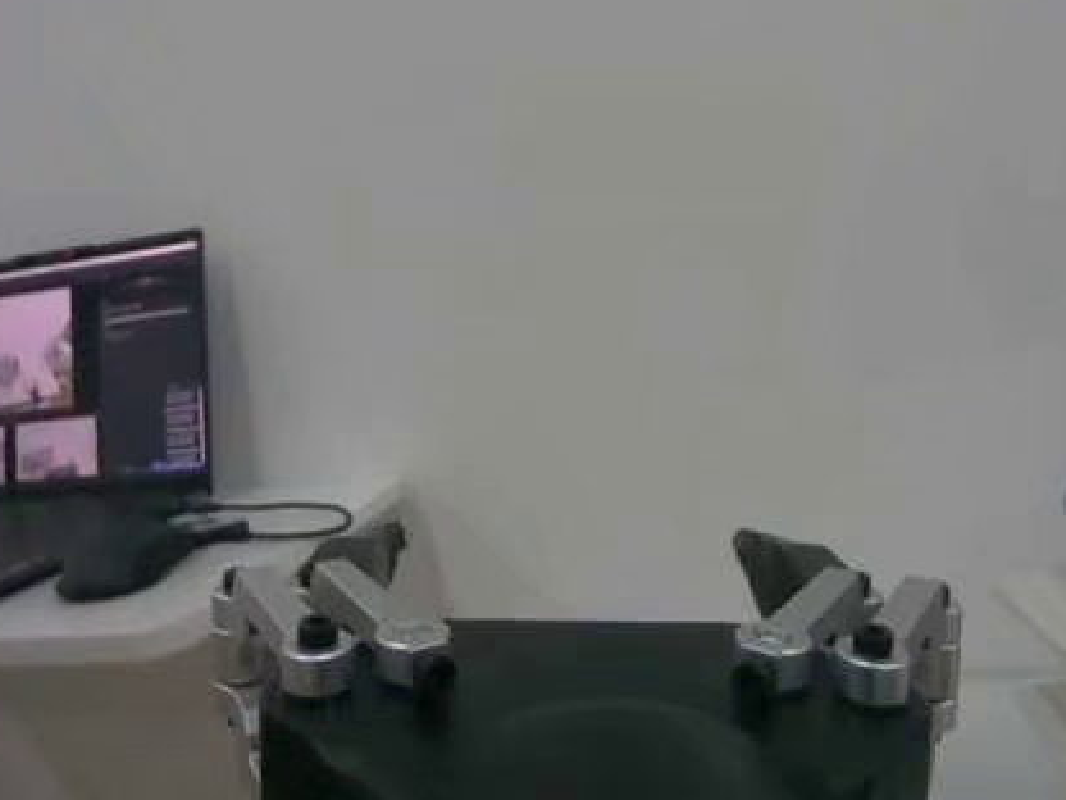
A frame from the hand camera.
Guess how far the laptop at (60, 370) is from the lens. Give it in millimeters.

852 mm

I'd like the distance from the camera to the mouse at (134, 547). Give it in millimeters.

559 mm

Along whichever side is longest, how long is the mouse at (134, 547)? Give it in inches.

3.4 in

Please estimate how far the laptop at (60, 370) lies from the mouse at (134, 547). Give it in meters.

0.381 m

